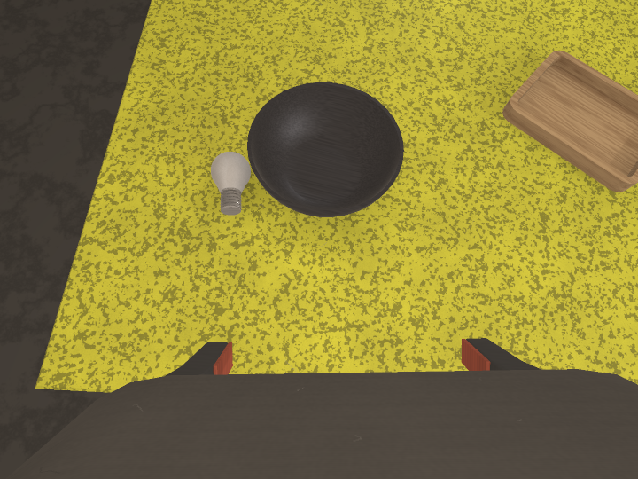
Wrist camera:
Which has the lower depth value, the tray at column 580, row 119 or the bulb at column 230, row 180?

The bulb

Judging from the image, how far is the bowl at column 325, row 149 from the bulb at column 230, row 180? Spell it out.

Nine centimetres

What depth would a depth sensor at the camera report for the bowl at column 325, row 149? Spell it out.

Thirty-six centimetres

Tell me if pixel column 102, row 106 is farther away than pixel column 284, row 28. Yes or no?

Yes

Say which is nearer to the lens: pixel column 59, row 19 or pixel column 3, row 391.

Pixel column 3, row 391

How far is pixel column 59, row 19 from the tray at column 580, row 119? Spell it out.

One hundred eighty-one centimetres

